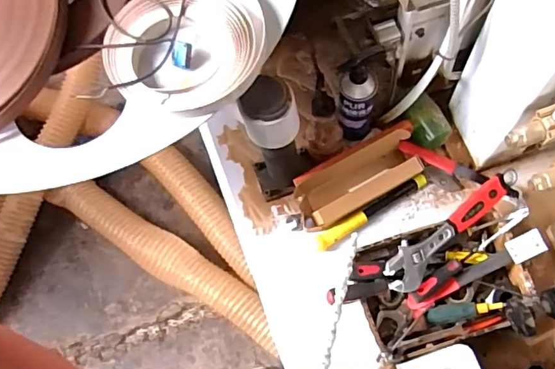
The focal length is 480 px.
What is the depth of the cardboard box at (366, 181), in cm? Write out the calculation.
Edges: (293, 195), (410, 132)
Physical span ≈ 24.9 cm
Apparent span = sqrt((410 - 293)^2 + (195 - 132)^2) = 133 px
Depth = focal length * physical span / apparent span = 480 * 24.9 / 133 = 89.9 cm
